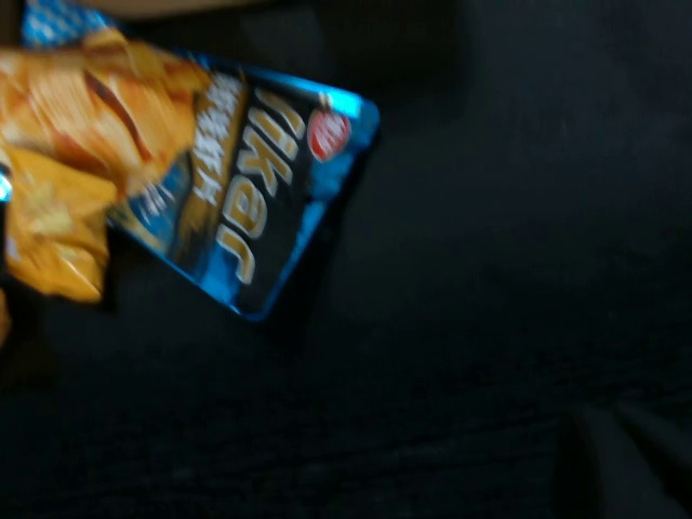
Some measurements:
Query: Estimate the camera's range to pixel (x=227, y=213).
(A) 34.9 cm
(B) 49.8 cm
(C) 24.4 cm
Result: (A) 34.9 cm
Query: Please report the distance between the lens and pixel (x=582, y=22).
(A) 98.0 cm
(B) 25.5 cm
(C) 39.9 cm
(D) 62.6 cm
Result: (C) 39.9 cm
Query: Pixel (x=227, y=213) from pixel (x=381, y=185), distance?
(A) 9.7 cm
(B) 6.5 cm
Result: (A) 9.7 cm
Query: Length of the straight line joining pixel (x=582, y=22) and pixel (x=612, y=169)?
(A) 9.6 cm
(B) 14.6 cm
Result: (A) 9.6 cm
